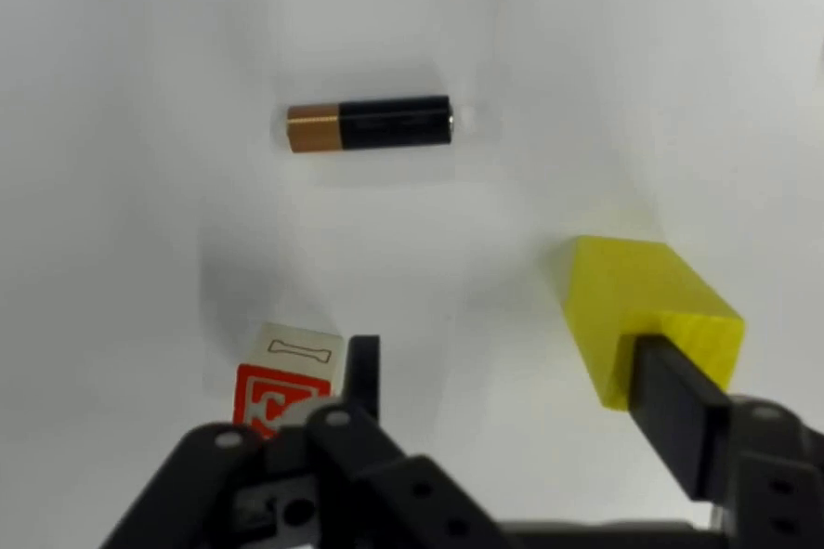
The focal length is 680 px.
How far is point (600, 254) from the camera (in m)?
0.195
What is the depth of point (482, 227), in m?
0.211
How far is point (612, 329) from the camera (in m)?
0.166
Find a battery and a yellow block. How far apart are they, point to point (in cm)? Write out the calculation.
Battery: at (395, 122), depth ≈ 18.8 cm
Yellow block: at (638, 294), depth ≈ 16.8 cm
Difference across the image ≈ 7.6 cm
Depth difference = 18.8 - 16.8 = 2.0 cm
Total distance = √(difference across the image² + depth difference²) = √(7.6² + 2.0²) = 7.9 cm
